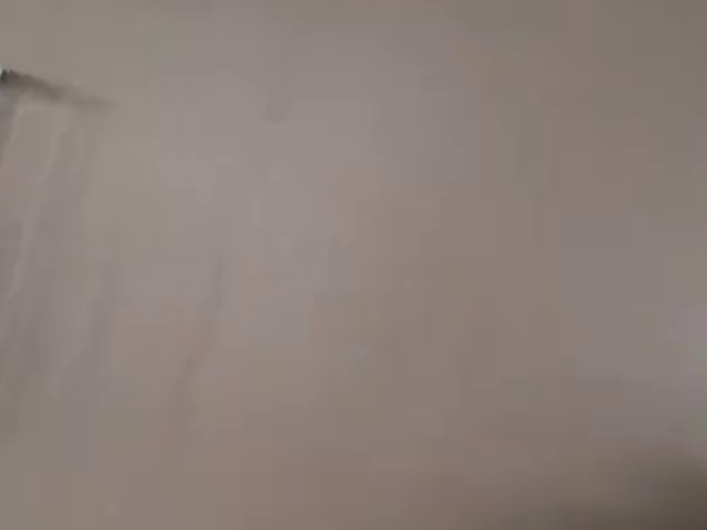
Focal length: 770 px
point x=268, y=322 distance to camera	59.6 centimeters
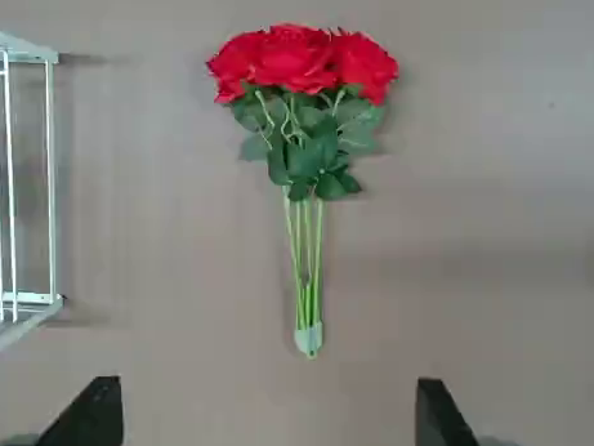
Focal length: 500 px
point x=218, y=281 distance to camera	63.5 centimeters
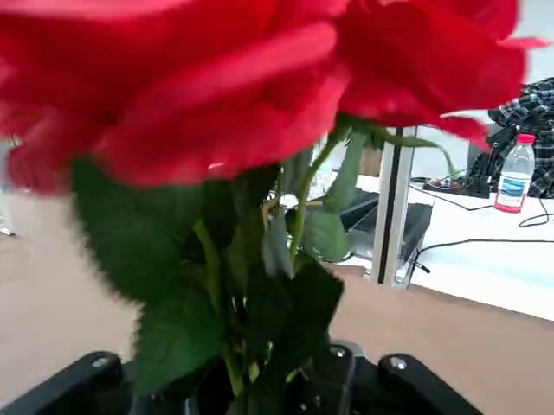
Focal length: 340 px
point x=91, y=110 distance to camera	7.4 centimeters
